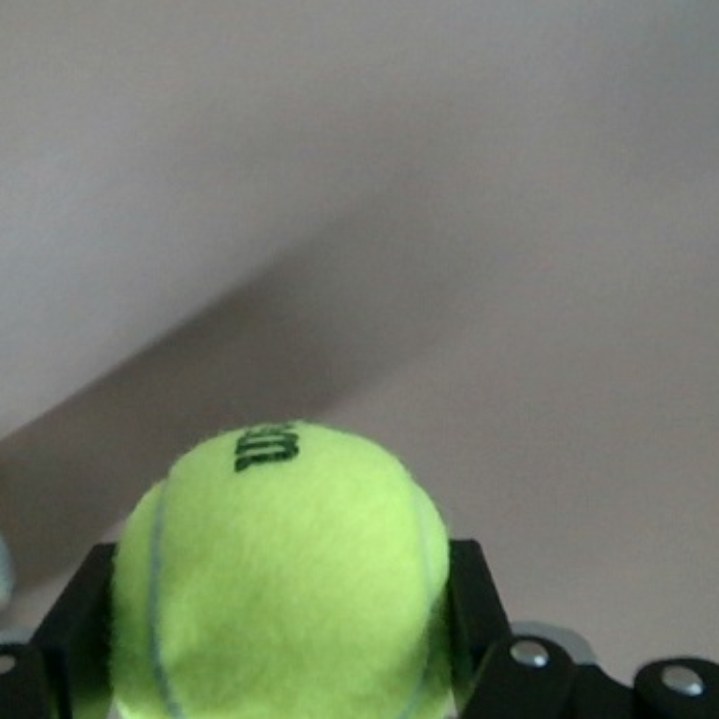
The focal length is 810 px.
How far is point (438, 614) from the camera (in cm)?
13.1
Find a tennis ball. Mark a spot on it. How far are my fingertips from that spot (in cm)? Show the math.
Where the fingertips would meet: pixel (285, 574), depth ≈ 16.4 cm
Tennis ball: pixel (280, 633), depth ≈ 12.0 cm
Forward = object depth - fingertip depth = 12.0 - 16.4 = -4.4 cm
Right of the fingertips ≈ 0.2 cm
Down from the fingertips ≈ -0.7 cm
Distance = sqrt(forward^2 + right^2 + down^2) = sqrt((-4.4)^2 + 0.2^2 + (-0.7)^2) = 4.5 cm
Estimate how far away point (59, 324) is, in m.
0.389
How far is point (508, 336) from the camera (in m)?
0.370
